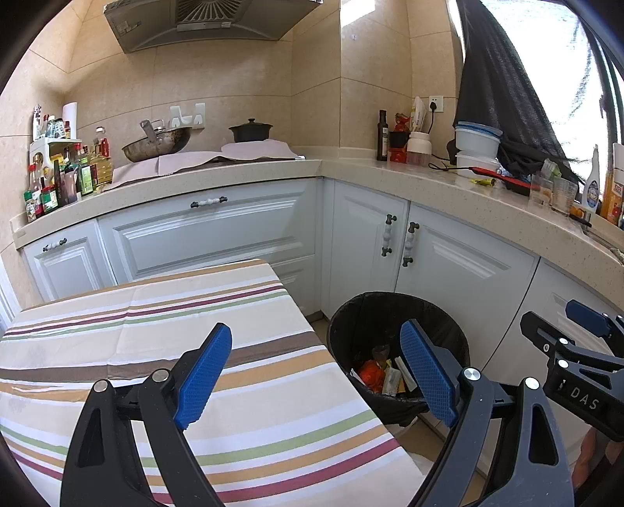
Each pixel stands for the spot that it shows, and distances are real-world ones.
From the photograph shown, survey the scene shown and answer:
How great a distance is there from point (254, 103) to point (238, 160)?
63.7 cm

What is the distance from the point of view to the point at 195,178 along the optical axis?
24.38 inches

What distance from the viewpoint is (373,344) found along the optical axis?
539mm

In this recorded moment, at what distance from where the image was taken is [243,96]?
101.6 centimetres

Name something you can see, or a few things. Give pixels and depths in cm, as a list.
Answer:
- black pot (249, 130): 87.3 cm
- beige counter (429, 187): 45.4 cm
- wok (158, 146): 66.5 cm
- black-lined trash bin (347, 323): 48.1 cm
- striped tablecloth (156, 323): 30.7 cm
- yellow wrapper (483, 181): 51.8 cm

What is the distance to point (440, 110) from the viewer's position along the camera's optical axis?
841 millimetres

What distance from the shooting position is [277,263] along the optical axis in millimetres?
917

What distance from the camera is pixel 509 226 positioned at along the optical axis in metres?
0.311

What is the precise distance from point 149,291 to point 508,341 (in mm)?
737

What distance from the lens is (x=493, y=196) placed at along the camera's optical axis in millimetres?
354

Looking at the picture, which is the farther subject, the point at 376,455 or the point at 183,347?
the point at 183,347

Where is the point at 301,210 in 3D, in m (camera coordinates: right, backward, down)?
(-0.052, -0.867, -0.189)

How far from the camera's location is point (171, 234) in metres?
0.663

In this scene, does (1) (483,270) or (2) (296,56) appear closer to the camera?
(1) (483,270)

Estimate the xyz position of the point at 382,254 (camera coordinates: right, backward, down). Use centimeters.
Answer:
(18.3, -63.4, -2.1)

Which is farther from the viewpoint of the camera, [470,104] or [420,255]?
[470,104]

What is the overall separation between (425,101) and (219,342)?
1285 mm

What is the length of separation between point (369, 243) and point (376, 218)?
3.36 inches
